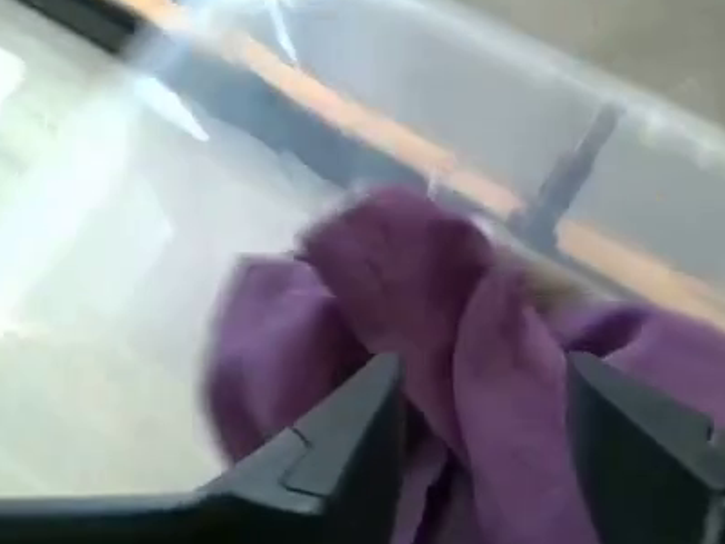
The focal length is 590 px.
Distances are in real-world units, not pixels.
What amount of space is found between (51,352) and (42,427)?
0.104 ft

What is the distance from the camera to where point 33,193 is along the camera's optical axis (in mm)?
298

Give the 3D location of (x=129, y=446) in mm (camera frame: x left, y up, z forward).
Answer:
(98, -75, 264)

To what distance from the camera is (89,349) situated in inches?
10.88

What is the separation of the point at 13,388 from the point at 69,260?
0.060 m

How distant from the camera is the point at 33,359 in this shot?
277 mm

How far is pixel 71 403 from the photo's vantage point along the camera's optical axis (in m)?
0.270

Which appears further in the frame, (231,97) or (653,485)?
(231,97)

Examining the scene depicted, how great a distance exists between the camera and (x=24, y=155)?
30.4 centimetres

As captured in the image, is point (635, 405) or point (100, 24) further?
point (100, 24)

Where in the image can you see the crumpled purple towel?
(461, 340)

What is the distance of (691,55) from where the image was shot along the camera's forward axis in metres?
1.281

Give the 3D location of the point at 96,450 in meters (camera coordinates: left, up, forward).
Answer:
(0.111, -0.076, 0.264)

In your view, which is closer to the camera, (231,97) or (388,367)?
(388,367)

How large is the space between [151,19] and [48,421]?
0.196 meters

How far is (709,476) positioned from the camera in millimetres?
58

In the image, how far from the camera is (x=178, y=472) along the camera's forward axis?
0.260 m

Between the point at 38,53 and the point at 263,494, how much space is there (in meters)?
0.328
